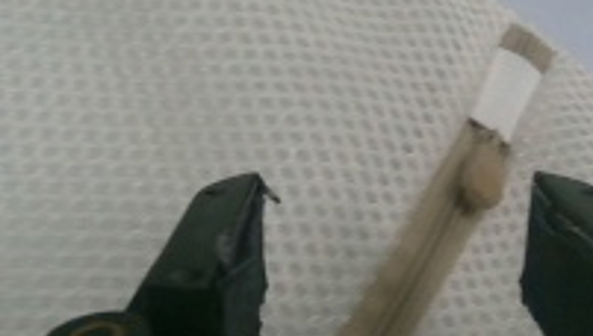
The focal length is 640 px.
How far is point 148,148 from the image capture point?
131mm

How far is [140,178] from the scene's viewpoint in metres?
0.129

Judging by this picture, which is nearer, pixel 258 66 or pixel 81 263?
pixel 81 263

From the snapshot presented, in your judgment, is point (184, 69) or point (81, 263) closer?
point (81, 263)

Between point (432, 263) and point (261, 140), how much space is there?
0.045 meters

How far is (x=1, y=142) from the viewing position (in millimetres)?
125

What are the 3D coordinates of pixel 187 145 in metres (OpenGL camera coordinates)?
(-0.022, 0.004, -0.133)

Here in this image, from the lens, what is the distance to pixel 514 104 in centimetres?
15.5

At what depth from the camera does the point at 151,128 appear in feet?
0.437

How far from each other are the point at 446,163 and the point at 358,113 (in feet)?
0.076

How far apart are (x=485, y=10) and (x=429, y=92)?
33mm

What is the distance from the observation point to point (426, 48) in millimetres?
156

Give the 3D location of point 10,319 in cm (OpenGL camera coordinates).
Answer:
(-4.9, -2.6, -11.3)

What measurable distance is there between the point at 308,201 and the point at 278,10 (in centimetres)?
4.7

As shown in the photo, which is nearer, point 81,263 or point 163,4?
point 81,263

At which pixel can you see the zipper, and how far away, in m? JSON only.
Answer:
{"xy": [382, 322], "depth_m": 0.127}

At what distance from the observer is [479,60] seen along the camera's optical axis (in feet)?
0.520

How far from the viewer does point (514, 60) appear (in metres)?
0.160
